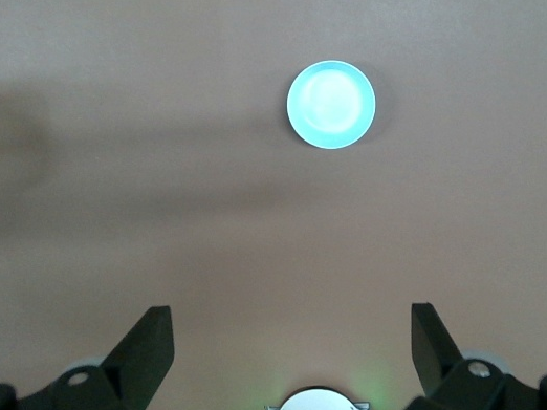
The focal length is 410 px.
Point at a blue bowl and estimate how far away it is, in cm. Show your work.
Position in the image: (331, 95)
Edge pixels: (287, 104), (374, 104)
Span in pixels = 374 - 287 = 87 px
Actual span: about 12.0 cm
Distance = focal length * actual span / span in pixels = 410 * 12.0 / 87 = 56.6 cm
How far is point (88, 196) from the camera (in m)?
0.627
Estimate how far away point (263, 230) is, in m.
0.638
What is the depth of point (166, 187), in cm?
62.2
